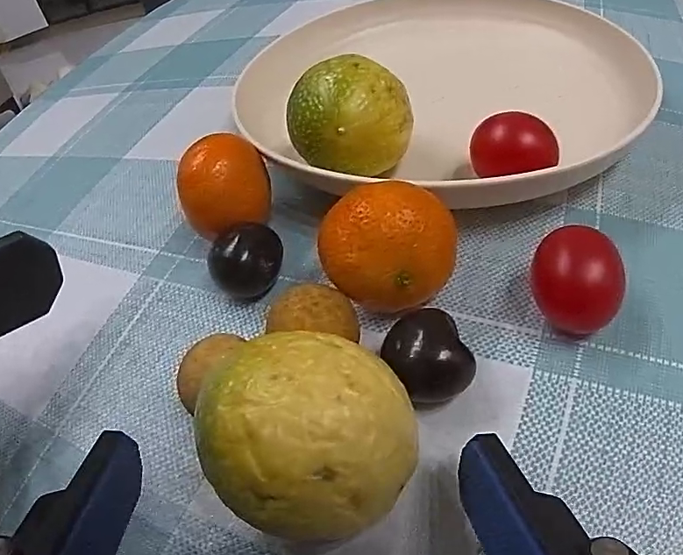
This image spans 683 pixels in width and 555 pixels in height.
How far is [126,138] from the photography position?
0.298m

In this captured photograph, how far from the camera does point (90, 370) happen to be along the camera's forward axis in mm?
179

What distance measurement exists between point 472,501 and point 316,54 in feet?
0.837

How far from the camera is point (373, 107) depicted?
0.582ft

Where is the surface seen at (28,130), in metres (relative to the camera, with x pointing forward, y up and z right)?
(0.360, 0.120, -0.242)

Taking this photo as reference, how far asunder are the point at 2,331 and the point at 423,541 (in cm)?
10.8

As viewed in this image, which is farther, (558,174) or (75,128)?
(75,128)

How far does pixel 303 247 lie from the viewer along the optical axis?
7.86 inches

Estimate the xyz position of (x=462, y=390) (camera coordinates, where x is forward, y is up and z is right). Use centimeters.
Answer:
(14.7, -3.1, 3.4)

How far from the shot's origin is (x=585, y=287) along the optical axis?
13.5 centimetres

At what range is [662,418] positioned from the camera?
0.416 ft

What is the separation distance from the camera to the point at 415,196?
149 mm

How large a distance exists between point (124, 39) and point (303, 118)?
0.385 metres

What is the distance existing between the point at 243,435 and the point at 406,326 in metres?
0.057

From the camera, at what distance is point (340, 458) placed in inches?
3.84

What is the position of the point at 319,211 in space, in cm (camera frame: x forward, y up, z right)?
(21.2, 2.6, -0.8)

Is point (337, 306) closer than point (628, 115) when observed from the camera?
Yes

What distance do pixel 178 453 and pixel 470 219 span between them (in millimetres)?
128

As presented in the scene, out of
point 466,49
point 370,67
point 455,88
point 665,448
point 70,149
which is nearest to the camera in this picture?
point 665,448

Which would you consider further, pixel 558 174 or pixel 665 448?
pixel 558 174

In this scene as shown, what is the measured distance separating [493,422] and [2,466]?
166 millimetres

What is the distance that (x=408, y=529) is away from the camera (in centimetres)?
12.3

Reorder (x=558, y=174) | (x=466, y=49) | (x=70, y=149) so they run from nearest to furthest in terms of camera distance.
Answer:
1. (x=558, y=174)
2. (x=466, y=49)
3. (x=70, y=149)
